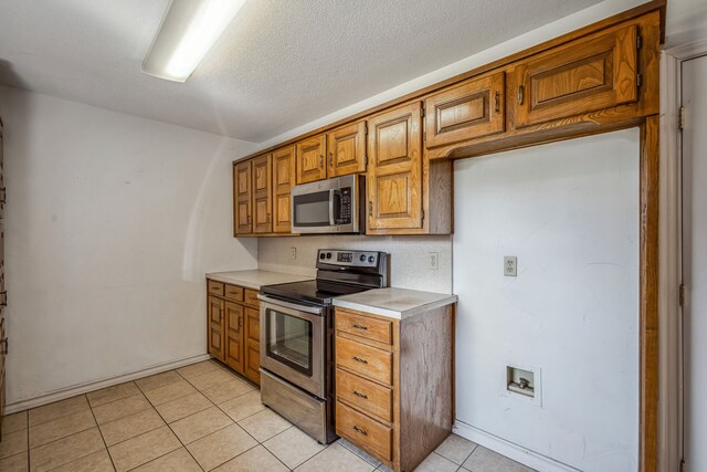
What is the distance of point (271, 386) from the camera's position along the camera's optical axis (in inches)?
95.7

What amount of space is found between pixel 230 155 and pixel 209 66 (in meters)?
1.69

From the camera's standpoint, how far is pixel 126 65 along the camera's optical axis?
2.12 m

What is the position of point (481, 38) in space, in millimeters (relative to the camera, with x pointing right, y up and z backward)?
(725, 1124, -1852)

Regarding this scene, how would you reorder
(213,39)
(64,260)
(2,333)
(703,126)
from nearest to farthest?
(703,126)
(213,39)
(2,333)
(64,260)

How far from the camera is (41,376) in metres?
2.57

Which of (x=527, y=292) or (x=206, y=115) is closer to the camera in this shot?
(x=527, y=292)

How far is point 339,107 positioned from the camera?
2.86 metres

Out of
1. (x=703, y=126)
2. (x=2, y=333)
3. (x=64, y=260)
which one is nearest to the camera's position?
(x=703, y=126)

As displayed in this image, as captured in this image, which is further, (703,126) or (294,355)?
(294,355)

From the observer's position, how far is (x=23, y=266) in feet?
8.26

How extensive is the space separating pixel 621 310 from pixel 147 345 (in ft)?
12.0

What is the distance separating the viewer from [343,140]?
2465 millimetres

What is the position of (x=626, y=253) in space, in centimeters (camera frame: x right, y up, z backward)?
(130, -8, -155)

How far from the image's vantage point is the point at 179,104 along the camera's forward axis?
109 inches

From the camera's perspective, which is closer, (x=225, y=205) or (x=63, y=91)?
(x=63, y=91)

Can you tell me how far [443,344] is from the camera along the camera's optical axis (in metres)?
2.07

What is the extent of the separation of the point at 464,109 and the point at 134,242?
9.95ft

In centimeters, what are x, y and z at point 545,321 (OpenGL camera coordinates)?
(106, -47, -180)

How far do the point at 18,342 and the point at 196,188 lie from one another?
6.09 feet

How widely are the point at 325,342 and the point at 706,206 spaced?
1.98 m

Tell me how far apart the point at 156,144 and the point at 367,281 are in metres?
2.46

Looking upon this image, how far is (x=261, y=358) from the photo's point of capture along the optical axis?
2.54m
